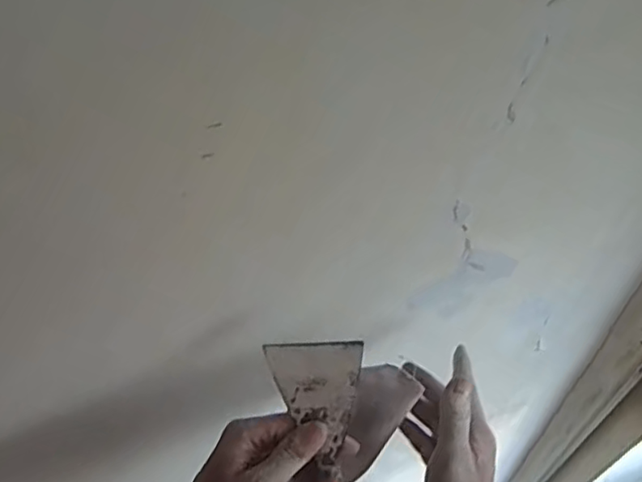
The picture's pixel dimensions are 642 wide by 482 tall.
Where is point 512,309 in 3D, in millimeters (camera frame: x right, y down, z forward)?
(191, 68, 619)

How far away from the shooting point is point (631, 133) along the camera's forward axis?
1.437 ft

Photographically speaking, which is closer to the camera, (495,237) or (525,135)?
(525,135)

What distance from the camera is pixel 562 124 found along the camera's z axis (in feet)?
1.32

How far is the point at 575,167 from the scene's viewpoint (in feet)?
1.48

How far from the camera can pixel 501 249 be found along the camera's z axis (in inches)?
20.42

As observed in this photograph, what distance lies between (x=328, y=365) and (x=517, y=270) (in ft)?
0.68

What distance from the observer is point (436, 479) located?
44.5cm

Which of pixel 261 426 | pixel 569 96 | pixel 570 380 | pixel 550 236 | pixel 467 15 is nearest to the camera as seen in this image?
pixel 467 15

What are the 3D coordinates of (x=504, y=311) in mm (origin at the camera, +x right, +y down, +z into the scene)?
(182, 70, 616)

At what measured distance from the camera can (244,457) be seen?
17.45 inches

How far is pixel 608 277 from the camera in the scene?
60.7 cm

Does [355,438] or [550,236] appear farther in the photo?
[550,236]

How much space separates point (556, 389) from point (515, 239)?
44.6cm

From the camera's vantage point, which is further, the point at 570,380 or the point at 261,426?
the point at 570,380

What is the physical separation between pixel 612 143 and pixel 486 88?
0.458ft

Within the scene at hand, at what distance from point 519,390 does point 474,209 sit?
1.460 feet

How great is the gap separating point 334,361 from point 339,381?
0.050 ft

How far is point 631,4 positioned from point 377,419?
329 millimetres

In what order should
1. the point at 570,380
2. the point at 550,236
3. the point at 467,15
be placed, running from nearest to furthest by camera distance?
the point at 467,15 < the point at 550,236 < the point at 570,380

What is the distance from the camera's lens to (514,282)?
56.6 centimetres

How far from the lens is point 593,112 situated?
0.40 m

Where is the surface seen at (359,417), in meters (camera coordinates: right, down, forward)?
(0.030, 0.136, 0.486)
